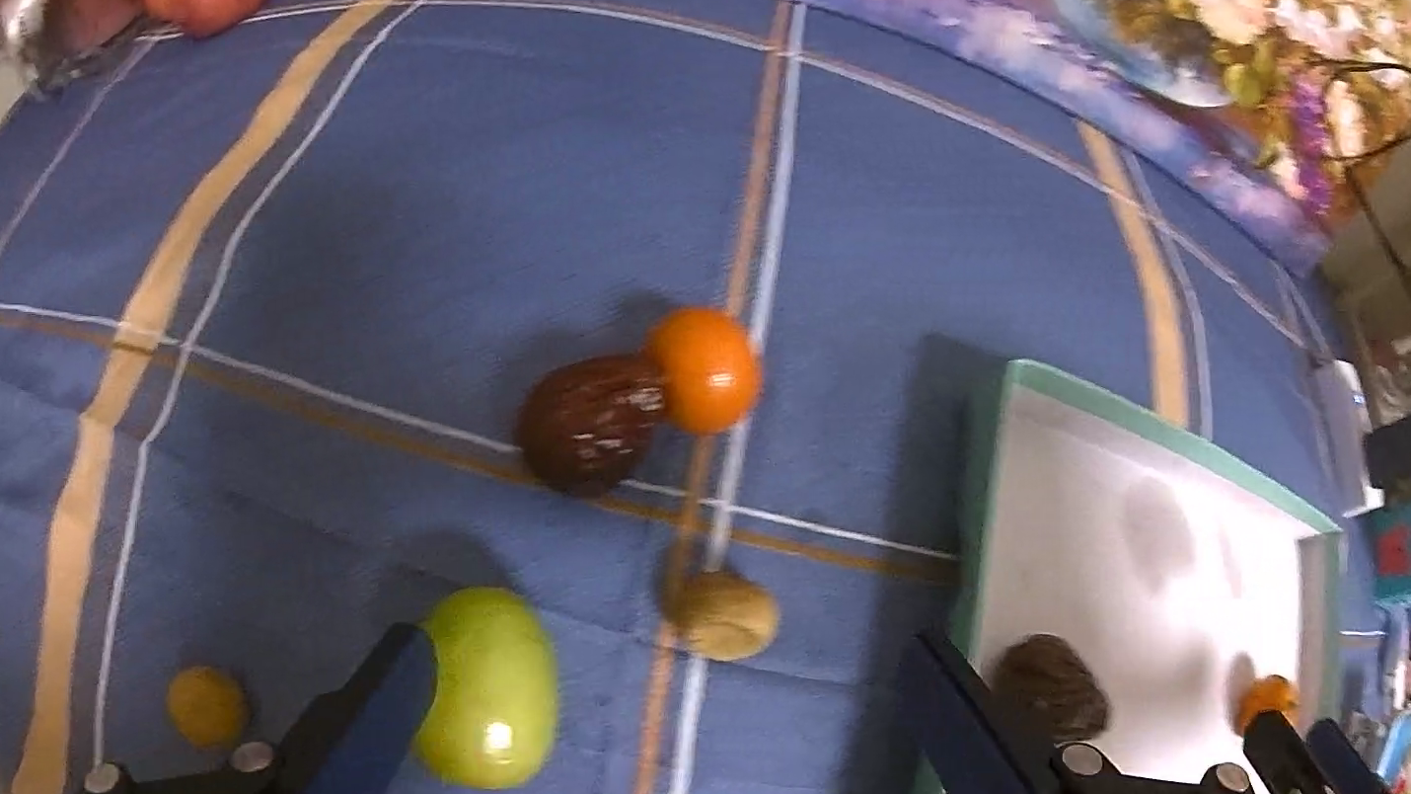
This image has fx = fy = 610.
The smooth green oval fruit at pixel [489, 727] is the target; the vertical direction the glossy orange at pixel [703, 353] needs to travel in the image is down.
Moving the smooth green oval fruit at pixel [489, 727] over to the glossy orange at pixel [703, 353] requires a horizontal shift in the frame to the right.
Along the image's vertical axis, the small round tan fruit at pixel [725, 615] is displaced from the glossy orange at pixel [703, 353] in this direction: down.
